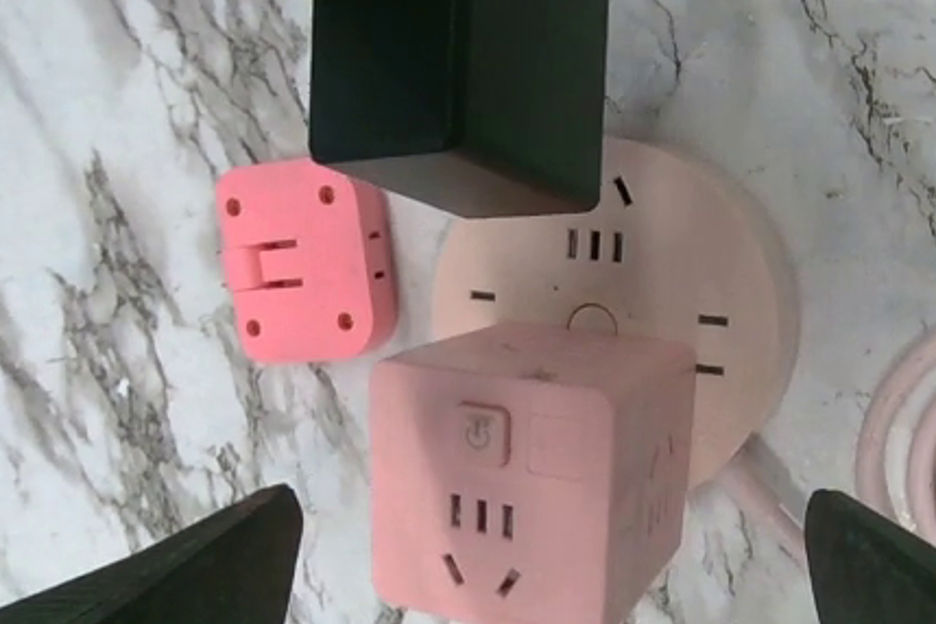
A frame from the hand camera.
In the approach direction, what's the distance between the fingertips and the pink socket cube @ (526, 446)? Approximately 2.6 centimeters
What lateral offset do the fingertips have to make up to be aligned with the pink socket cube @ (526, 446)? 0.6 centimeters to the left
